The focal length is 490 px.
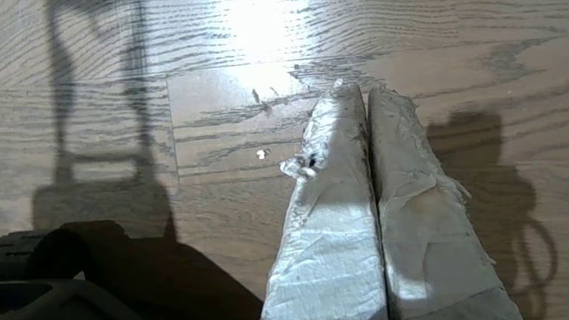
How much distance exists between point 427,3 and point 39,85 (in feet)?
1.442

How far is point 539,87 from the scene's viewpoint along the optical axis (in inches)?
19.53

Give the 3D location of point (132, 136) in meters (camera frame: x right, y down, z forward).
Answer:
(-0.169, -0.027, 0.565)

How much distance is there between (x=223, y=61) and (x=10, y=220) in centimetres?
31.6

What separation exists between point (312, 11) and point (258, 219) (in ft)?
0.778

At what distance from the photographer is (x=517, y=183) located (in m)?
0.518

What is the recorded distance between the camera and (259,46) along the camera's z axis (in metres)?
0.529

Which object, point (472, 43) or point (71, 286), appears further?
point (472, 43)

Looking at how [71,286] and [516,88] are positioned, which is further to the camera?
[516,88]

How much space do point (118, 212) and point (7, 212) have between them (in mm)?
135

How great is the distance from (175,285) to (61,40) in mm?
306

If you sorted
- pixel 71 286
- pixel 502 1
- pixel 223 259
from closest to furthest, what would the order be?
pixel 71 286
pixel 502 1
pixel 223 259

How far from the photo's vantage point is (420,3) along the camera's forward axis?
0.498m

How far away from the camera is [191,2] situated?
1.743 ft

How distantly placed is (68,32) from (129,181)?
0.587 ft

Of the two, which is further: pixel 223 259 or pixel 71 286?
pixel 223 259

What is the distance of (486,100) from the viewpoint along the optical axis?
50.6 cm

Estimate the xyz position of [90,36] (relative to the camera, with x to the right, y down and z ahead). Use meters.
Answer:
(-0.214, -0.137, 0.552)

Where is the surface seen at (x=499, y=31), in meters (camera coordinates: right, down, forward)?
(0.227, -0.135, 0.492)

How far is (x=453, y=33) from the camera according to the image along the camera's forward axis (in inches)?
19.63

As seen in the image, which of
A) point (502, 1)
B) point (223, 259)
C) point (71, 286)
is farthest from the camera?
point (223, 259)

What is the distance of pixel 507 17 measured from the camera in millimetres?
488

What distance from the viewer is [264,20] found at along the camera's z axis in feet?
1.719
